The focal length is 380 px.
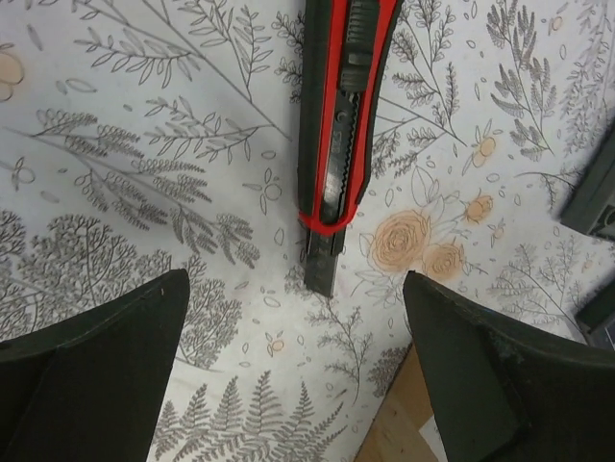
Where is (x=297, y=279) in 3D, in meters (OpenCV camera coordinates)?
(-0.001, 0.024, 0.204)

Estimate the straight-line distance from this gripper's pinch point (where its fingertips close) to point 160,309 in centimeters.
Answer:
5.2

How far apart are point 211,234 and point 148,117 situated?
0.057 m

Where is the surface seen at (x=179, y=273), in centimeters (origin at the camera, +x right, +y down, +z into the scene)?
(-4.5, 1.5, 14.1)

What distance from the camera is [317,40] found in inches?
5.58

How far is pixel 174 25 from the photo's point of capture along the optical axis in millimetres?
135

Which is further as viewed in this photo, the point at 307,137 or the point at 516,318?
the point at 516,318

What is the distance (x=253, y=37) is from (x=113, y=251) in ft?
0.349

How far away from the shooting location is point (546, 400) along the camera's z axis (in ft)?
0.211

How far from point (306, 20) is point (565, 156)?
19.2 cm

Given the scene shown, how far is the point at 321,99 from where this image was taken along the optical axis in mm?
150

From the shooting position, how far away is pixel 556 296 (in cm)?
30.2

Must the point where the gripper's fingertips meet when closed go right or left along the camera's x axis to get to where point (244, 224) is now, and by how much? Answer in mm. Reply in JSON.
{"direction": "left", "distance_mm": 25}

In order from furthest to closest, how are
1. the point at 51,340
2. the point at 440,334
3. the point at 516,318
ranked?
the point at 516,318 → the point at 440,334 → the point at 51,340

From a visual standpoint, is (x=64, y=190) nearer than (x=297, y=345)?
Yes

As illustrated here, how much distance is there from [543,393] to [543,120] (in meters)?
0.203

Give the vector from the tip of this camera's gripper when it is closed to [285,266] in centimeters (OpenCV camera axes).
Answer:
(-0.6, -0.2, 4.8)

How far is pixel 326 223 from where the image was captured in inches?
6.98

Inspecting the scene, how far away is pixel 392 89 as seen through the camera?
0.576 feet

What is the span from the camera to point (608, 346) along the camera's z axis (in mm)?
328

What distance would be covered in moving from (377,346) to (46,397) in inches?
8.36

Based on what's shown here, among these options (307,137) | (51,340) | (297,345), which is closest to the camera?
(51,340)

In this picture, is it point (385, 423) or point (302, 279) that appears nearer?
point (302, 279)

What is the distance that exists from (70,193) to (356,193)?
0.391ft

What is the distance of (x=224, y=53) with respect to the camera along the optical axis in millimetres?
145

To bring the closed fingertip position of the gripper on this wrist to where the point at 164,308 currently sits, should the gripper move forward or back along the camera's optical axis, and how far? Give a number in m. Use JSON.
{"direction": "back", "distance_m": 0.026}

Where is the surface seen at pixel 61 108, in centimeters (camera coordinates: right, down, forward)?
(-8.6, -4.5, 13.4)
